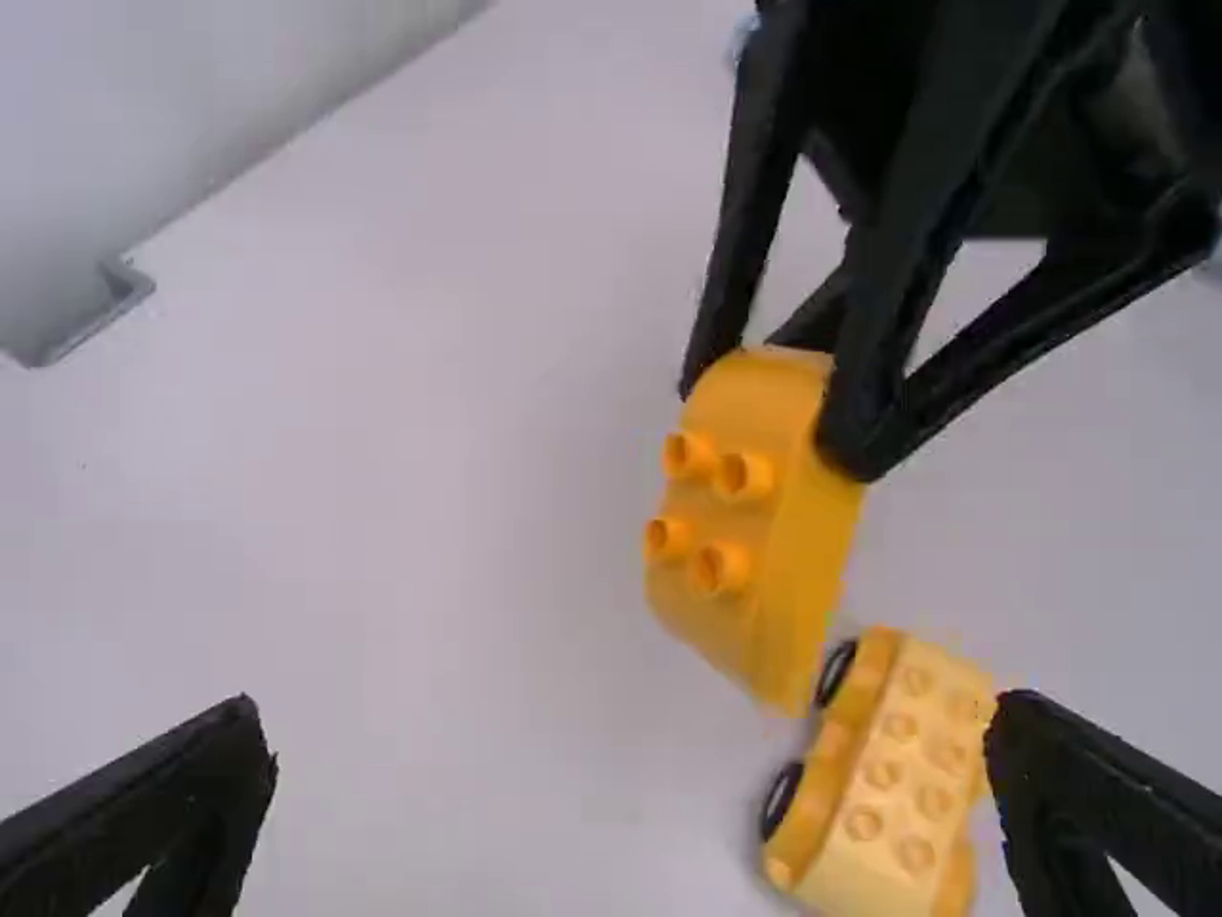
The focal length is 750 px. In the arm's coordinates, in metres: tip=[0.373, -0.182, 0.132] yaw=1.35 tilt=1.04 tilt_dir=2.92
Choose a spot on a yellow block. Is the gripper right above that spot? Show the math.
Yellow block: at (749, 507)
Going straight down, the gripper lands at: (633, 869)
Error right in the picture ~ 0.018 m
Error up in the picture ~ 0.037 m
Picture right, in the arm's axes = (cos(yaw), sin(yaw)) = (cos(1.35), sin(1.35)) = (0.219, 0.976)
Picture up, in the arm's axes = (-sin(yaw), cos(yaw)) = (-0.976, 0.219)
Move = error right * picture right + error up * picture up = 0.018 * (0.219, 0.976) + 0.037 * (-0.976, 0.219) = (-0.032, 0.026) m
Goal = tip + move = (0.373, -0.182) + (-0.032, 0.026) = (0.341, -0.156) m
Length of the move = sqrt((-0.032)**2 + 0.026**2) = 0.041 m
Lined up (within 0.02 m)? 0.041 >= 0.02, so no
